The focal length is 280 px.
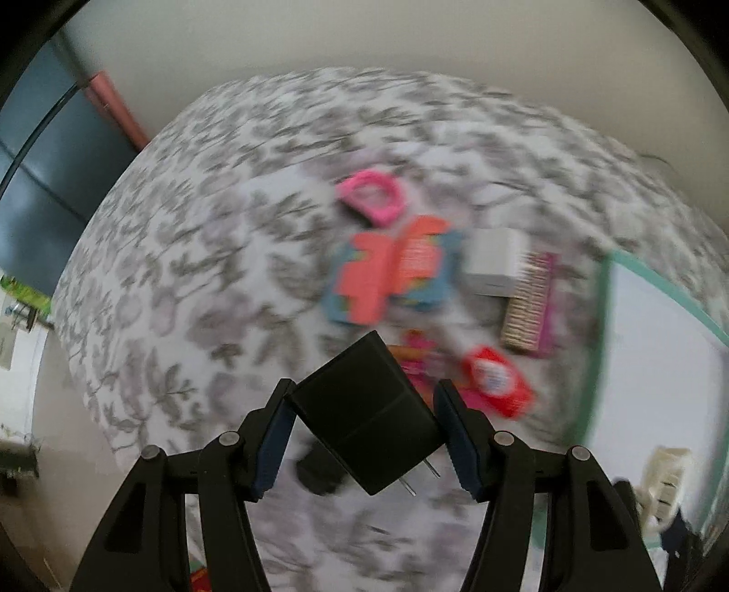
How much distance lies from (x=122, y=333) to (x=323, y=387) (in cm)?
31.5

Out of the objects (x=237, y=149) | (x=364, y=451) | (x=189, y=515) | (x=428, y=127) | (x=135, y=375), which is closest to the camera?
(x=364, y=451)

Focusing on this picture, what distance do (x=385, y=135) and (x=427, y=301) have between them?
0.695 ft

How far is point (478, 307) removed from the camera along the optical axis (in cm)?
19.3

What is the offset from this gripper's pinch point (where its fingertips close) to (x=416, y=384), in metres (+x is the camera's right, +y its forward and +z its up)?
(0.031, 0.028, -0.007)

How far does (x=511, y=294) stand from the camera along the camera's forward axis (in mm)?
175

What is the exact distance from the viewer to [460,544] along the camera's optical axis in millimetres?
136

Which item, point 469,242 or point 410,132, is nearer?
point 469,242

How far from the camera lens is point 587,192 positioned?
208mm

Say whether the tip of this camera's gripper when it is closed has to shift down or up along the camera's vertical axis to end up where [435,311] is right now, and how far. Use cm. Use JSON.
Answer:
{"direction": "up", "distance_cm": 3.6}

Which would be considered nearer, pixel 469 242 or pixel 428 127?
pixel 469 242

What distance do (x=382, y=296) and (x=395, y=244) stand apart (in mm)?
44

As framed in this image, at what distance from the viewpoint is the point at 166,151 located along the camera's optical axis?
38.2 centimetres

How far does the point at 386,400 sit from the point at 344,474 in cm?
9.0

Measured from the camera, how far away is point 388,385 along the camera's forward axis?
92mm

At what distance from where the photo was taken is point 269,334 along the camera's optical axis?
211 mm

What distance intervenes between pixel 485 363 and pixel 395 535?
13.4 centimetres

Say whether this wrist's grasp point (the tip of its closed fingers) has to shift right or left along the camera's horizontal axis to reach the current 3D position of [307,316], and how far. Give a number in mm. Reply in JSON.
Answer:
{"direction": "left", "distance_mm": 42}

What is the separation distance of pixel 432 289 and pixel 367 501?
0.153 metres

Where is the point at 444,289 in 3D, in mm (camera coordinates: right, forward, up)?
(56, 187, 16)

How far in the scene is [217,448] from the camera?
66mm

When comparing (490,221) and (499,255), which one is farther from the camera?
(490,221)

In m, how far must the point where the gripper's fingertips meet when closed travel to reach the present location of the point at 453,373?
0.080

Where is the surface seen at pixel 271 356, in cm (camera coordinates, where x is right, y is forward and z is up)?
(-7.0, 20.5, -3.3)

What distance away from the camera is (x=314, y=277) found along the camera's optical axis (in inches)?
8.74

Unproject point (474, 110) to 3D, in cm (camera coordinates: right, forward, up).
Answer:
(14.4, 27.2, 26.3)

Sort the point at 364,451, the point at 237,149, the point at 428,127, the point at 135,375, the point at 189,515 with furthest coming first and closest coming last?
the point at 237,149
the point at 428,127
the point at 135,375
the point at 189,515
the point at 364,451
